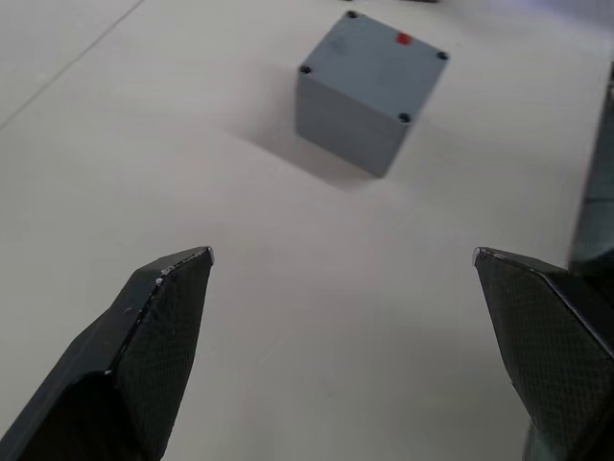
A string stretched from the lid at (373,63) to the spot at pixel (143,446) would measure 0.24 meters.
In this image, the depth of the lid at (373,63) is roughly 0.24 meters.
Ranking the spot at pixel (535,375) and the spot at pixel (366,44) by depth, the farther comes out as the spot at pixel (366,44).
